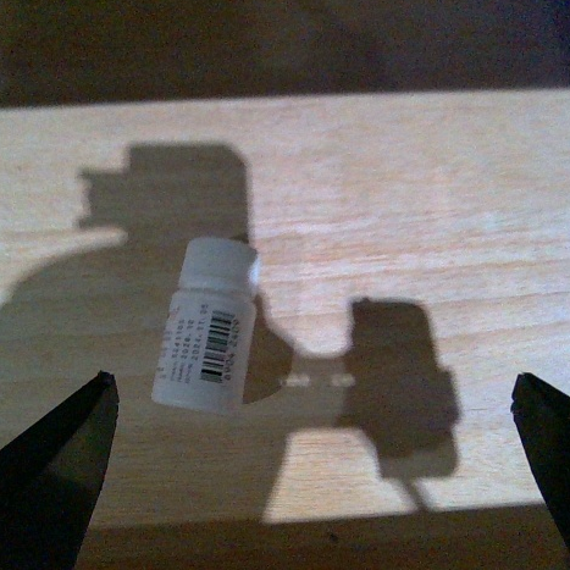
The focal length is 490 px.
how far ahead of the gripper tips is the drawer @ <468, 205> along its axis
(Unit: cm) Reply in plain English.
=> Estimated 11.2 cm.
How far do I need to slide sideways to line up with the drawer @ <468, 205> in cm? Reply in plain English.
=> 7.2 cm right, approximately.
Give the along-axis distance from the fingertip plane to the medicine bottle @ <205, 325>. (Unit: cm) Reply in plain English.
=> 5.0 cm more.
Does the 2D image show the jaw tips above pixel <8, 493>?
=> Yes.
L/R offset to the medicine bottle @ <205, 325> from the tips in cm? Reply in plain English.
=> 2.9 cm left, roughly.
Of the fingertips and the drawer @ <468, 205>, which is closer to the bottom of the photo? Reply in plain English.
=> The fingertips are nearer the bottom of the photo than the drawer @ <468, 205>.
